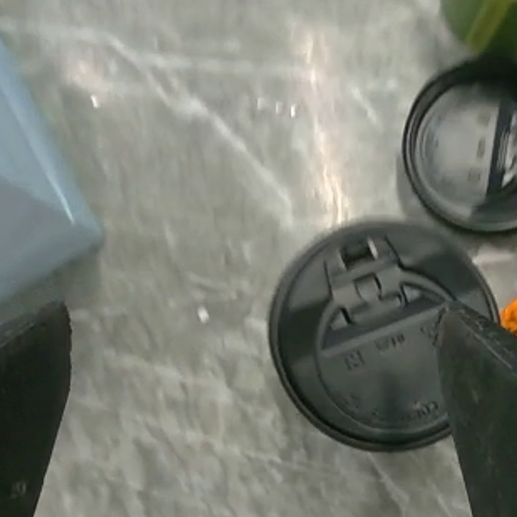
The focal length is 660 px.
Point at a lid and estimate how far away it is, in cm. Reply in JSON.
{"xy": [358, 300], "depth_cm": 24.9}
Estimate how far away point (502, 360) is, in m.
0.107
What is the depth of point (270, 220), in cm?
37.5
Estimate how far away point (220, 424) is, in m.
0.359
